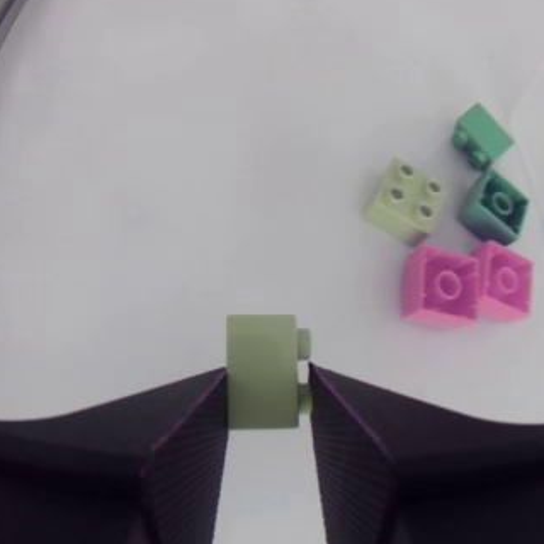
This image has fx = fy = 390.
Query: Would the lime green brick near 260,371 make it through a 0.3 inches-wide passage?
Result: no
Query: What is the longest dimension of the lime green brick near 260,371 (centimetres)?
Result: 3.0
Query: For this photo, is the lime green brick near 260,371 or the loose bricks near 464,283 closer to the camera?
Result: lime green brick
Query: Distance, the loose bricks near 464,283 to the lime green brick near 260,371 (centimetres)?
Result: 11.9
